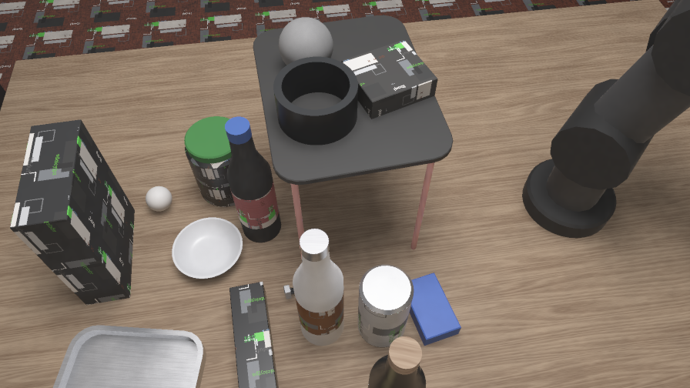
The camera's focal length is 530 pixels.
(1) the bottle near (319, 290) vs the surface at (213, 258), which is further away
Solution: the surface at (213, 258)
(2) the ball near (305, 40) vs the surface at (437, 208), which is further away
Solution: the surface at (437, 208)
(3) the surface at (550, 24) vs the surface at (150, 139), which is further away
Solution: the surface at (550, 24)
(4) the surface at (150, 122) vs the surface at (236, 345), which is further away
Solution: the surface at (150, 122)
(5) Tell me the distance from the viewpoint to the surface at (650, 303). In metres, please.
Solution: 0.753 meters
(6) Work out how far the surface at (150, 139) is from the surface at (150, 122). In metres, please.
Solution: 0.041 meters
